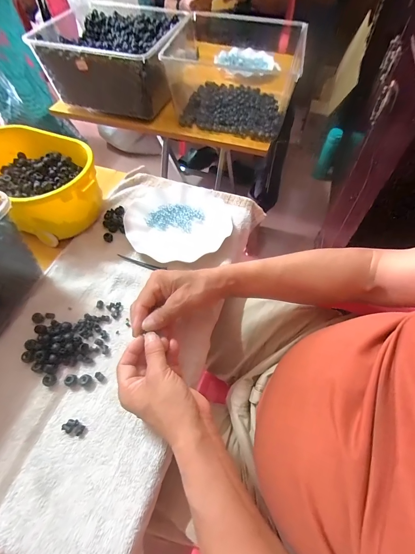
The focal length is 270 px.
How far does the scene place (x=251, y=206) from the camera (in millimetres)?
557

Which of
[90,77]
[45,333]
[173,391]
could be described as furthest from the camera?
[90,77]

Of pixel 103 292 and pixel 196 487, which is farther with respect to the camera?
pixel 103 292

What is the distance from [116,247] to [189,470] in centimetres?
36.7

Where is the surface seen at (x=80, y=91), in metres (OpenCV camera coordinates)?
(-0.309, -0.444, 0.724)

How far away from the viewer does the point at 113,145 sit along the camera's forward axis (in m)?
1.54

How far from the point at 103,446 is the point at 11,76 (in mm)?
1520

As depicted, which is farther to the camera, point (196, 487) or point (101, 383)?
point (101, 383)

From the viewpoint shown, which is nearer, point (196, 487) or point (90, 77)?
point (196, 487)

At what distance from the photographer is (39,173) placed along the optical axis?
494 mm

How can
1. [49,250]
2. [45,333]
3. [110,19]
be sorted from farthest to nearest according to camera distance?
[110,19] > [49,250] > [45,333]

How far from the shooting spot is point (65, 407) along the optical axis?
13.07 inches

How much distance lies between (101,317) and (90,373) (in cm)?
8.2

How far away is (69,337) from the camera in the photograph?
374 millimetres

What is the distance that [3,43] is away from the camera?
3.705 ft

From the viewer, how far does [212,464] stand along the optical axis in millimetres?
237

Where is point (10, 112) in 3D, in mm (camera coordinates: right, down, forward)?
(-931, -759, 1396)

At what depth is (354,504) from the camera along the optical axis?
18.7 centimetres

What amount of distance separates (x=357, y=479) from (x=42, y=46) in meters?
0.93

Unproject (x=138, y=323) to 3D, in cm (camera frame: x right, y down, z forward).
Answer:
(-8.6, 6.2, 33.3)

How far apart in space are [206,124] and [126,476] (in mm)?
753

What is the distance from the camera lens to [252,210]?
1.813ft

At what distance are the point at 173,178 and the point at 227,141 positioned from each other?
27.98 inches
